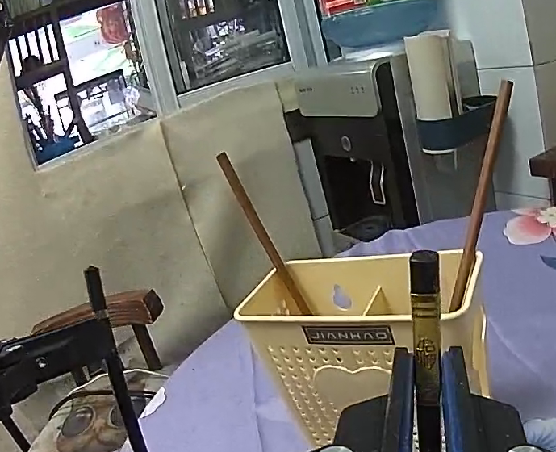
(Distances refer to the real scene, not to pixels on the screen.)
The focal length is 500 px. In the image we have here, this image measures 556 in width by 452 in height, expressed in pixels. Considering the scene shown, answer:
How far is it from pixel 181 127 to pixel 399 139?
49.6 cm

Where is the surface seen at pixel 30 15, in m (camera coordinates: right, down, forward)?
(-0.652, -0.498, 1.048)

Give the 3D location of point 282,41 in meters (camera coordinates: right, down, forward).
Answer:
(-0.008, -0.475, 1.237)

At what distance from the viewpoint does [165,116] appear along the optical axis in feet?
3.62

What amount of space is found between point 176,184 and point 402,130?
0.52 metres

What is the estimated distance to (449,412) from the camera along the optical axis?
89 millimetres

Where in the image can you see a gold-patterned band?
(424,324)

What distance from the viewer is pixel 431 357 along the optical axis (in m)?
0.11

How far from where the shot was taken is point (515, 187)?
1.05 metres

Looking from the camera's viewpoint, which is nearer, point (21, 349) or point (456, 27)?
point (21, 349)

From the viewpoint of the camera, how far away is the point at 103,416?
708mm

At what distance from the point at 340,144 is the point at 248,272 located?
38.7cm

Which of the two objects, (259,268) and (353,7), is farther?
(259,268)

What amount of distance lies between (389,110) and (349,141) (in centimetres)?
15.4

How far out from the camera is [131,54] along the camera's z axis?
46.68 inches

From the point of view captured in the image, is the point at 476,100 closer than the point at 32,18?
Yes

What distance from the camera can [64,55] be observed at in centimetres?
113.4

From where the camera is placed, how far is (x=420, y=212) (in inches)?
39.99
